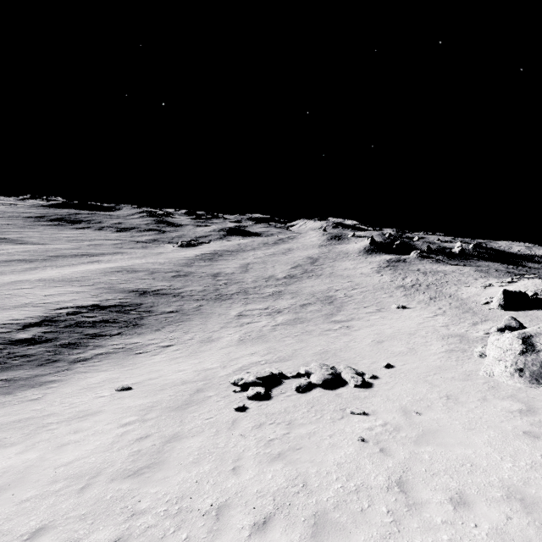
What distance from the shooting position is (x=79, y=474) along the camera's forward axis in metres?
8.11

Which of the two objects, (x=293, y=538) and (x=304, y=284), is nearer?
(x=293, y=538)

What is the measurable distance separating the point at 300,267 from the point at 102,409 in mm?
56528

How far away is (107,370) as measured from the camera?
18203 mm

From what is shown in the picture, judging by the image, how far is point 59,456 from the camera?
918cm

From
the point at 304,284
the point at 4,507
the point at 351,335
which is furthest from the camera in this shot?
the point at 304,284

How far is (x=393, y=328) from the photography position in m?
25.0

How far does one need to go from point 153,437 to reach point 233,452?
3406mm

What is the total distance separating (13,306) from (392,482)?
119 ft

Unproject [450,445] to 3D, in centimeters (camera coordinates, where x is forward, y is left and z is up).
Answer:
(761, -505, -488)

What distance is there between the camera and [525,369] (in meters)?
11.1

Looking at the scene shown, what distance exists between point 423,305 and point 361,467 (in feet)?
107

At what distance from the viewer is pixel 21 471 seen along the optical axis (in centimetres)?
853

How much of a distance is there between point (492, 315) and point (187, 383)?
1183 inches

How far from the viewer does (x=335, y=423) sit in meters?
9.45

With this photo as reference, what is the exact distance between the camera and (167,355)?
21.1m

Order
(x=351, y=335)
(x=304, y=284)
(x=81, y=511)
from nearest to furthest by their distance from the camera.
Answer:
(x=81, y=511) → (x=351, y=335) → (x=304, y=284)

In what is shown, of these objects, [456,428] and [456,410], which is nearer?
[456,428]

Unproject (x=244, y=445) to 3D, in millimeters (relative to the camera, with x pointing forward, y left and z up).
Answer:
(8758, 862, -5624)

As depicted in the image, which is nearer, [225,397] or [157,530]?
[157,530]

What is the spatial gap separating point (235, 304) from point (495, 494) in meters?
33.8

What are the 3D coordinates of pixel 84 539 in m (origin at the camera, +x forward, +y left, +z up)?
(5.82, 4.01, -5.76)

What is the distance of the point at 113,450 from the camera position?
9.20 m
